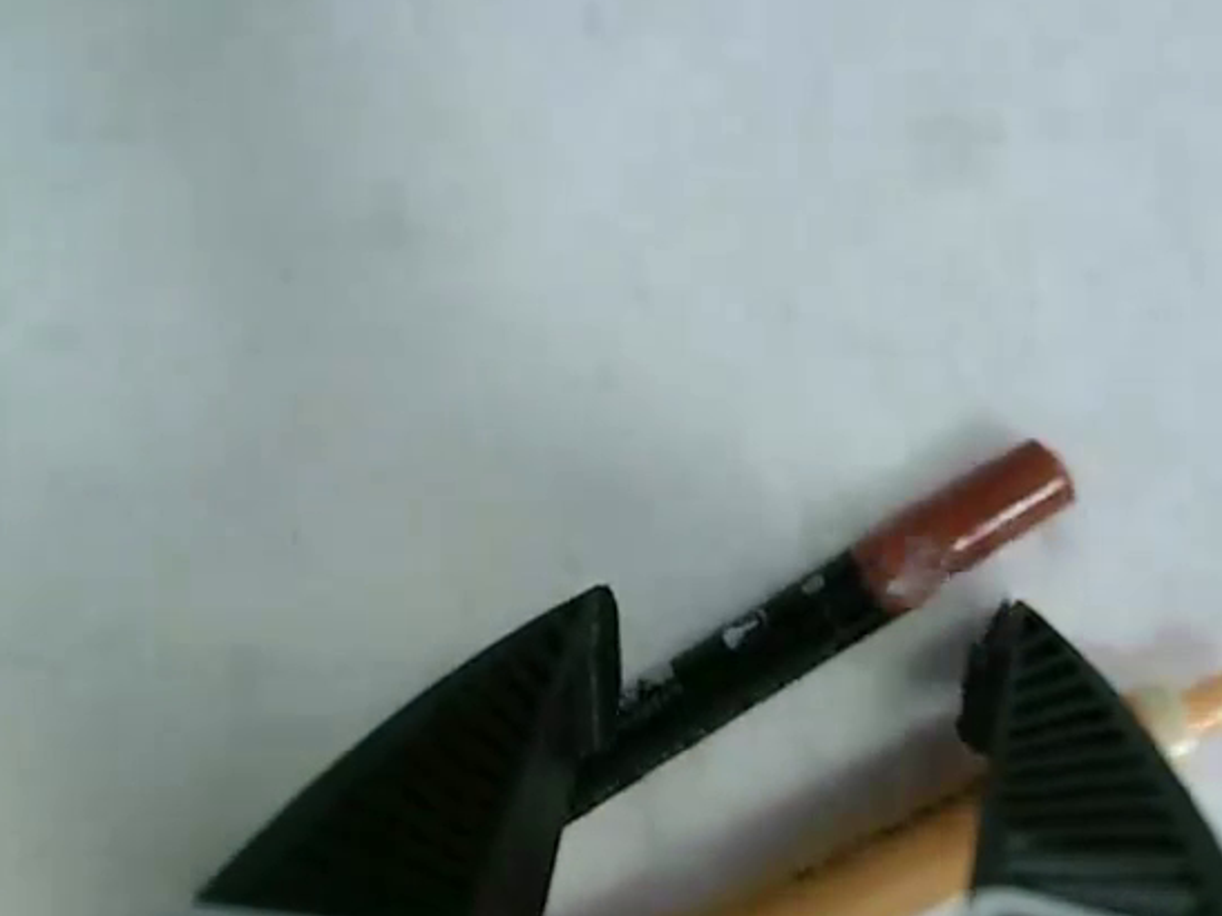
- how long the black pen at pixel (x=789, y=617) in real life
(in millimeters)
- The longest measurement of the black pen at pixel (x=789, y=617) is around 76 millimeters.
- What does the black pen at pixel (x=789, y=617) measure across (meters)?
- To fit around the black pen at pixel (x=789, y=617), the fingers should spread 0.011 meters.
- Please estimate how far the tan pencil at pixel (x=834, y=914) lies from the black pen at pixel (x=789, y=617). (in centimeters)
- The estimated distance from the black pen at pixel (x=789, y=617) to the tan pencil at pixel (x=834, y=914) is 4.0 centimeters.
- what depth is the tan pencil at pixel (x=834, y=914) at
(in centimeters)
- The estimated depth of the tan pencil at pixel (x=834, y=914) from the camera is 13.7 centimeters.
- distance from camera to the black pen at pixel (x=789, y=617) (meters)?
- The black pen at pixel (x=789, y=617) sits 0.140 meters from the camera.
